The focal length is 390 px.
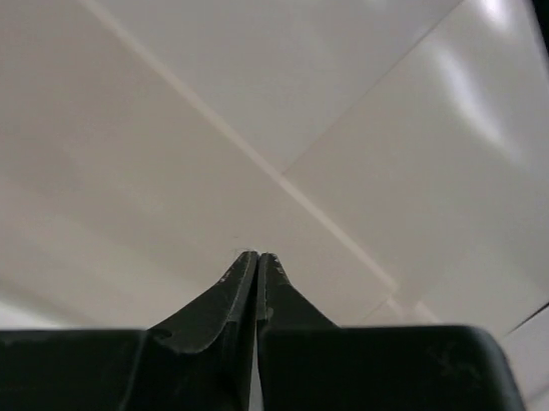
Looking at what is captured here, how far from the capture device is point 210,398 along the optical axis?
5.4 cm

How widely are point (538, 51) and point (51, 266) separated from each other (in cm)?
109.0

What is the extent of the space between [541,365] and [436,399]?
1616 millimetres

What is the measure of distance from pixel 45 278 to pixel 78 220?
15.0 centimetres

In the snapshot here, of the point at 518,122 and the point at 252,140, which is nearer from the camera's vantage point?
the point at 252,140

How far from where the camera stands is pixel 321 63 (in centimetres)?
72.6

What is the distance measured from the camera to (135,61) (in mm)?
632

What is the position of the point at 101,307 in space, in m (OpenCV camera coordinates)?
(-0.371, 0.219, 0.822)

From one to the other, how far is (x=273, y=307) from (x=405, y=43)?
781 mm

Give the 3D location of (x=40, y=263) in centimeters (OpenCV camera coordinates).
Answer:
(-45.1, 11.2, 73.9)

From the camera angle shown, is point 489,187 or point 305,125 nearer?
point 305,125

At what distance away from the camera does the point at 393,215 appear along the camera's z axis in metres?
0.915

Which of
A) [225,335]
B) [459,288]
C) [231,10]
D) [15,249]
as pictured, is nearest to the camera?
[225,335]

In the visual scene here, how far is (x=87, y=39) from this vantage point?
0.597 meters

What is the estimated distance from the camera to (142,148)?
2.284 ft

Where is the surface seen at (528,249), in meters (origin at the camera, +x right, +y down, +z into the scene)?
(0.733, 0.128, 1.122)

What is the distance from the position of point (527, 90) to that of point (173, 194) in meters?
0.799

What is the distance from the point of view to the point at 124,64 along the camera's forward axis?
62.9 centimetres

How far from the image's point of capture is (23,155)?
64.2 centimetres

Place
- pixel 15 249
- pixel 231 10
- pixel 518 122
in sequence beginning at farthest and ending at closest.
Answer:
pixel 518 122, pixel 15 249, pixel 231 10

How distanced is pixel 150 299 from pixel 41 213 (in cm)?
28.7

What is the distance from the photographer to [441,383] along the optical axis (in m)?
0.030

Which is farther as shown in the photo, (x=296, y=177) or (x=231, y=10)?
(x=296, y=177)
